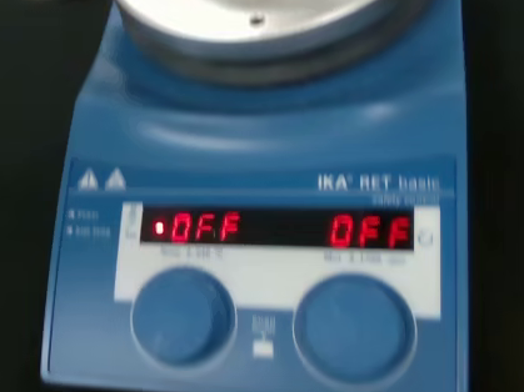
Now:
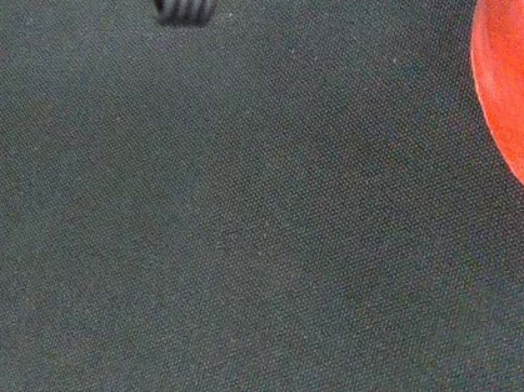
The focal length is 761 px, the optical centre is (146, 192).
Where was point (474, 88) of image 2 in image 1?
out of view
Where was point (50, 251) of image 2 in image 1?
out of view
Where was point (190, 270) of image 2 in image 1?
out of view
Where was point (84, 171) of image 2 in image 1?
out of view
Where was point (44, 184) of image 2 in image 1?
out of view
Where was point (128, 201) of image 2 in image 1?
out of view
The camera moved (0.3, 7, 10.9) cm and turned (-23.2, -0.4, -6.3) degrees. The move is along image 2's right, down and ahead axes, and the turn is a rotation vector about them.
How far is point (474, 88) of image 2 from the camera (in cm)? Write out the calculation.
In image 1: out of view, so can't triangulate
Estimated depth ≈ 17.6 cm
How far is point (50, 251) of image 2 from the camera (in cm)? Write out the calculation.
In image 1: out of view, so can't triangulate
Estimated depth ≈ 18.8 cm
